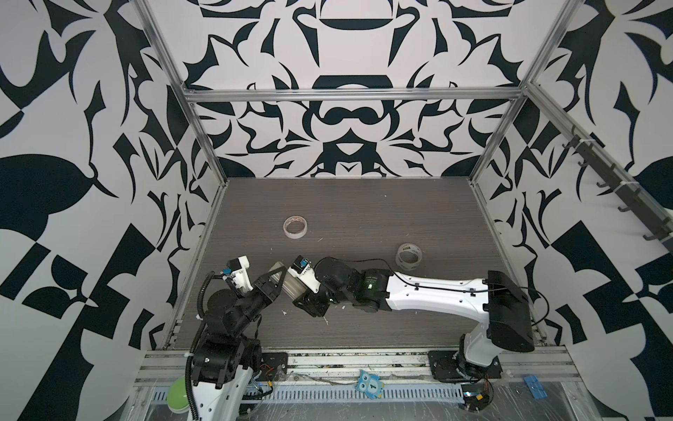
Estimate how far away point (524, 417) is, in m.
0.685
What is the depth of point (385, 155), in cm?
118.6
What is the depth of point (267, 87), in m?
0.941
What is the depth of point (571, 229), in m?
0.765
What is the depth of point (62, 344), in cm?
53.5
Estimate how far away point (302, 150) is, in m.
1.161
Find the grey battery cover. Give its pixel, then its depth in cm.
(297, 334), 81.9 cm
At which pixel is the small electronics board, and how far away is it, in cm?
(474, 401), 71.7 cm
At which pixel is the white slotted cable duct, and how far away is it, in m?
(317, 393), 0.718 m
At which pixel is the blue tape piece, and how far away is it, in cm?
(537, 390), 70.0 cm
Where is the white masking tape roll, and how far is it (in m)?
(296, 235), 1.030 m
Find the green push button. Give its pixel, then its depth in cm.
(177, 399), 70.5 cm
